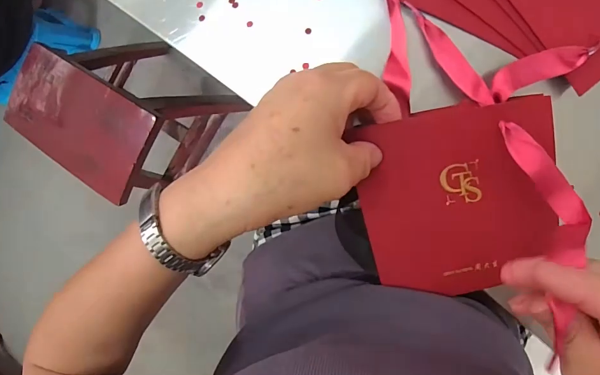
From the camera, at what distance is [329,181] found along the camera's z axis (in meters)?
0.197

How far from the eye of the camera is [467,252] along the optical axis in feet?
0.851

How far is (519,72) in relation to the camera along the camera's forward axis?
224 mm

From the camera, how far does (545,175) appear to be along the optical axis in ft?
0.673

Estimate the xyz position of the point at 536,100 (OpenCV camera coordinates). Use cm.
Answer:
(14.7, -6.3, 21.6)

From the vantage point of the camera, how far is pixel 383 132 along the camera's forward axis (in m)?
0.250

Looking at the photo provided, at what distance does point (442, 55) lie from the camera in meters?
0.243

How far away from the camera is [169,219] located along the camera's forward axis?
0.191 meters

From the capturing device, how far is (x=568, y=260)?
5.62 inches

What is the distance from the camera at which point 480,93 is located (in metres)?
0.239

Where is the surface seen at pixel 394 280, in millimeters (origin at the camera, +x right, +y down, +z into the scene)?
(69, 68, 275)

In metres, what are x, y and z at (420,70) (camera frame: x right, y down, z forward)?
(0.080, -0.085, 0.258)

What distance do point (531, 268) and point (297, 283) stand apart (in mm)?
216
